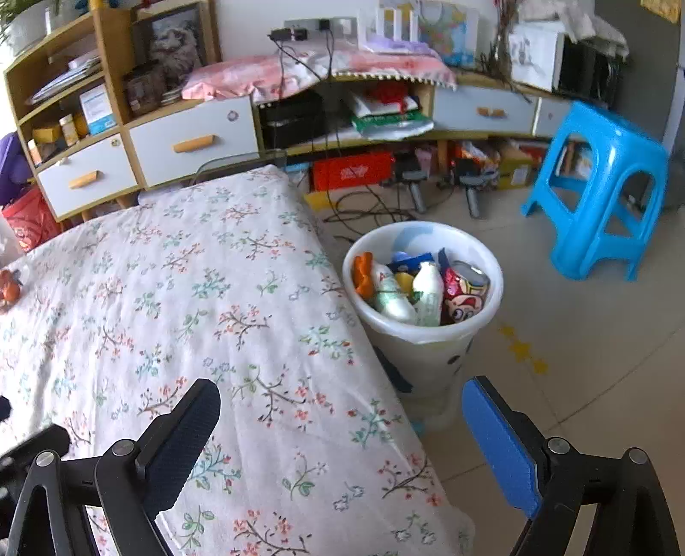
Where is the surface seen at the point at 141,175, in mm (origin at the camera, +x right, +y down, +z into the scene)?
(-617, -349, 710)

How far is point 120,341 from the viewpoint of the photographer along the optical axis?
266 millimetres

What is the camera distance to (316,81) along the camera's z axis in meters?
0.66

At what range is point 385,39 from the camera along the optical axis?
71.4 cm

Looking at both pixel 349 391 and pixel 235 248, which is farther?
pixel 235 248

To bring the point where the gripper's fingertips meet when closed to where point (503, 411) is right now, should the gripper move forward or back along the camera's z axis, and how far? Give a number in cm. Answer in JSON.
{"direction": "back", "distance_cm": 4.9}

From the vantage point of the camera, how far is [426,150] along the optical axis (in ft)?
3.13

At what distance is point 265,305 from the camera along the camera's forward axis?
0.30 meters

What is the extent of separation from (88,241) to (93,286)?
0.522ft

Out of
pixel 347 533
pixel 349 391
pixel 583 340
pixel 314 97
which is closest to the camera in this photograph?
pixel 347 533

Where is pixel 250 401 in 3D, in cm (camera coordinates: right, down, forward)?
(-7.6, 9.4, 22.5)

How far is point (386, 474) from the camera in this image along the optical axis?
0.18 metres

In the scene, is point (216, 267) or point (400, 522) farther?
point (216, 267)

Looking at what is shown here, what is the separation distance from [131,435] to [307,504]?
0.17m

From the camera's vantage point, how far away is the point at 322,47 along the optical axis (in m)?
0.70

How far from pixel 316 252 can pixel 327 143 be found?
59.3cm

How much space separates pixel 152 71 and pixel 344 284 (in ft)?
2.90

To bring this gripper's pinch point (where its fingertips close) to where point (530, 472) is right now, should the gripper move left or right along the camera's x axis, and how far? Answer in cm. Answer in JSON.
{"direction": "right", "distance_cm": 4.8}

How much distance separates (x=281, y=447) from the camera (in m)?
0.20

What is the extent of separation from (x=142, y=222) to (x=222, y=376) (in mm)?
349

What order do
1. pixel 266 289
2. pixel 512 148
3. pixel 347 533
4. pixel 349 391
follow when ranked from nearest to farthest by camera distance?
pixel 347 533, pixel 349 391, pixel 266 289, pixel 512 148

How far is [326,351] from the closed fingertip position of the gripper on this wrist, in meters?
0.13

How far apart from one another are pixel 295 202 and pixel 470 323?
30.0 centimetres

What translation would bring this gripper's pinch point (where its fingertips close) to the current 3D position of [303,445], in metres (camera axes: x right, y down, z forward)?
(-0.030, 0.081, 0.069)

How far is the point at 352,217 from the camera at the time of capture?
2.903ft

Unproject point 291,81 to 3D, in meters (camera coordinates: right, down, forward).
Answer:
(-0.135, -0.557, 0.648)
